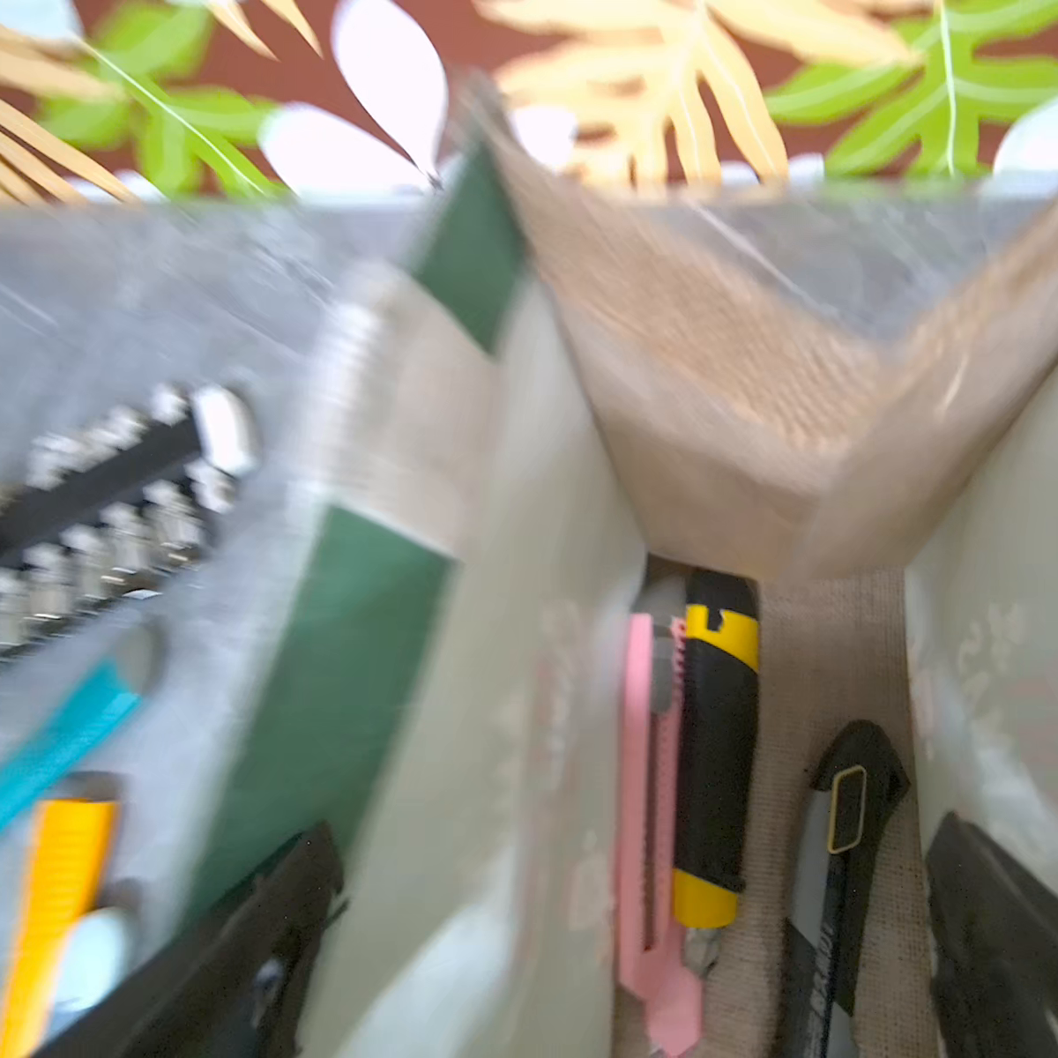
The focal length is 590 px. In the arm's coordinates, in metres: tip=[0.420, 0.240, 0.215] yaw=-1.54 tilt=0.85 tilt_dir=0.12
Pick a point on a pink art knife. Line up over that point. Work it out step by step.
Pink art knife: at (647, 805)
Where the gripper would land: (661, 817)
Error right in the image ≈ -0.006 m
Error up in the image ≈ 0.004 m
Image right, in the arm's axes = (cos(yaw), sin(yaw)) = (cos(-1.54), sin(-1.54)) = (0.031, -1.000)
Image up, in the arm's axes = (-sin(yaw), cos(yaw)) = (1.000, 0.031)
Move = error right * image right + error up * image up = -0.006 * (0.031, -1.000) + 0.004 * (1.000, 0.031) = (0.004, 0.006) m
New position = tip + move = (0.420, 0.240) + (0.004, 0.006) = (0.424, 0.246) m
Distance to move = sqrt(0.004^2 + 0.006^2) = 0.007 m
Lined up to begin with (within 0.02 m)? 0.007 < 0.02, so yes
